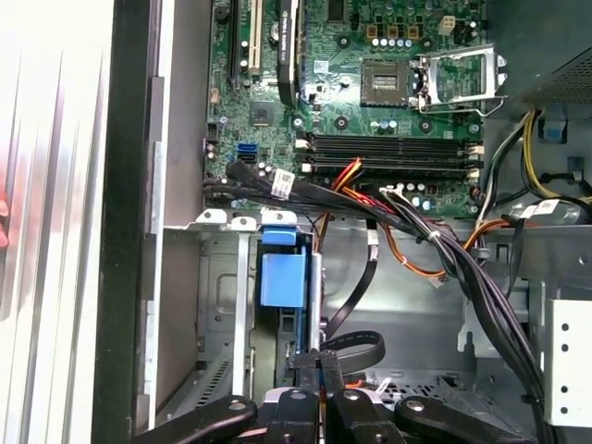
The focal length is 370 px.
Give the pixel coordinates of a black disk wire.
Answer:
(369, 354)

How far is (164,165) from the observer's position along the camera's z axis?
176 millimetres

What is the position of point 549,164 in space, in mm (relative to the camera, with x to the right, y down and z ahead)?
(234, -56, 332)

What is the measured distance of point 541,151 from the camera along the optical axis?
13.11 inches

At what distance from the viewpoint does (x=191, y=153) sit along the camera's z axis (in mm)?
293

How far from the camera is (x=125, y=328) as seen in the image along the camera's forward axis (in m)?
0.17

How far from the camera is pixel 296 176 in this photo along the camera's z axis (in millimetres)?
326

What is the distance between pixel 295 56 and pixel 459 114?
15.5 centimetres

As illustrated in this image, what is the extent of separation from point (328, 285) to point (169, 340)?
0.490 feet

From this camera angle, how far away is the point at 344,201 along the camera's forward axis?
25.6 cm

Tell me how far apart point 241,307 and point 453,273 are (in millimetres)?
157

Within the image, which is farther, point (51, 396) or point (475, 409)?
point (51, 396)

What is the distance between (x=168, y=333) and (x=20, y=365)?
20.4cm

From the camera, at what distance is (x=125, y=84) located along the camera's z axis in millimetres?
171

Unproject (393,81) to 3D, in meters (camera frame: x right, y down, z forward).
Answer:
(0.089, -0.129, 0.326)

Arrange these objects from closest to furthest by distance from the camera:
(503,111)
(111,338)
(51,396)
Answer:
(111,338)
(503,111)
(51,396)

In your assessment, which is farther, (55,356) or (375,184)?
(55,356)

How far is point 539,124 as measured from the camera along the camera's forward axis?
0.33 m
